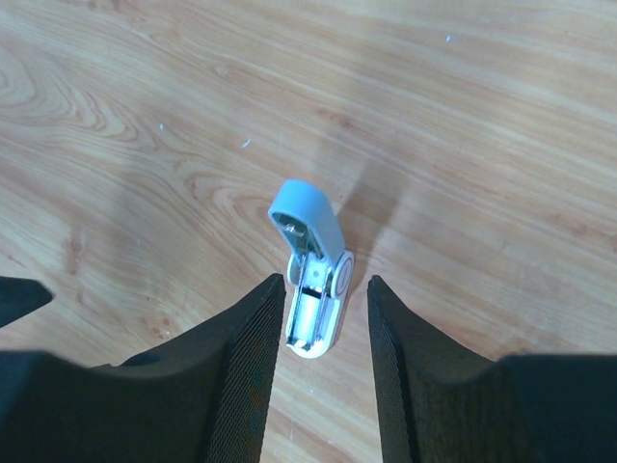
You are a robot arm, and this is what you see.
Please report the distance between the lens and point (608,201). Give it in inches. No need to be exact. 7 in
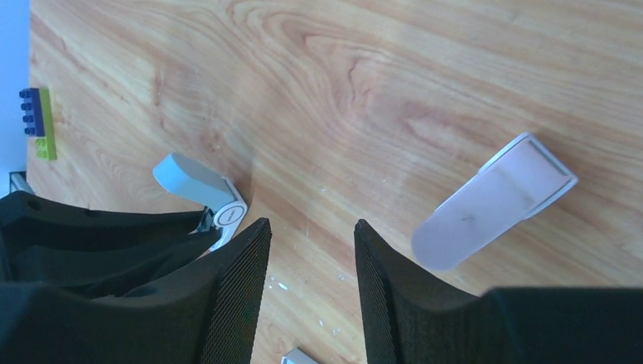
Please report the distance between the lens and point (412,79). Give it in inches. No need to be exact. 7 in
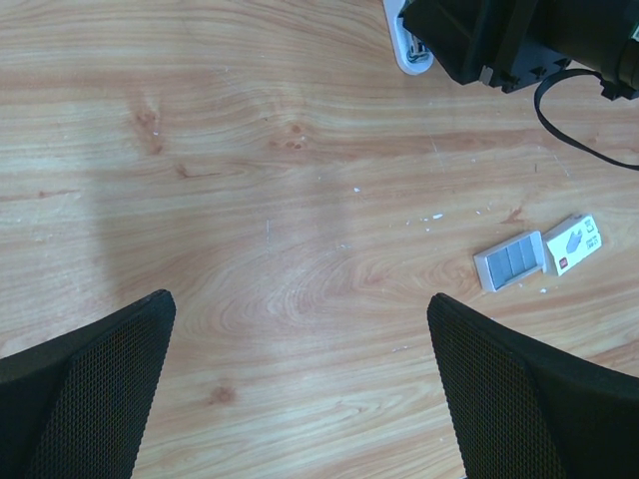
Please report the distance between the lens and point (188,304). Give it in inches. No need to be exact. 10 in
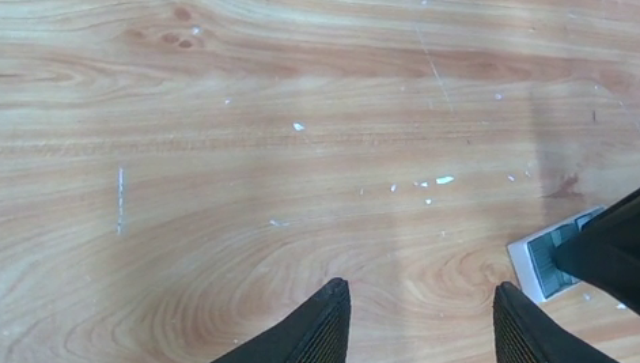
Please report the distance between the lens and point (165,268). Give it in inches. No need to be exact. 9 in
